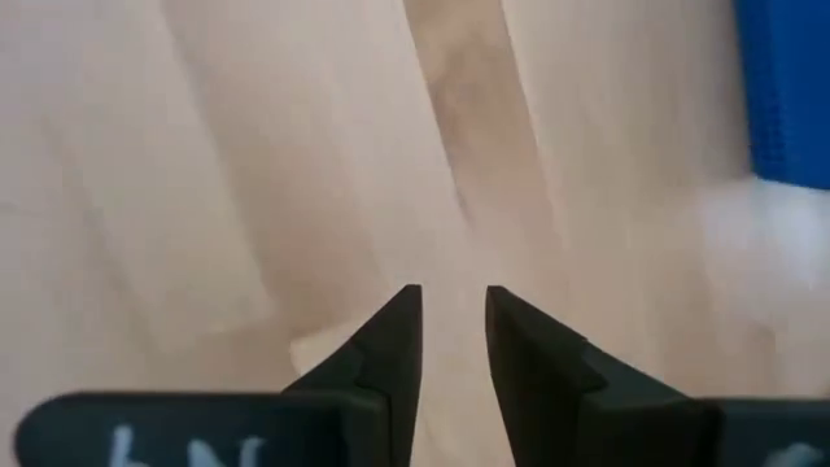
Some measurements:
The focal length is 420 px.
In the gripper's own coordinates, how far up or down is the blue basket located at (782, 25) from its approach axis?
In the gripper frame, the vertical correction needed to align with the blue basket located at (782, 25) is 3.1 inches up.

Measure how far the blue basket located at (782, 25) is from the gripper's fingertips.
Straight-line range from the fingertips to the blue basket located at (782, 25): 9.1 inches.

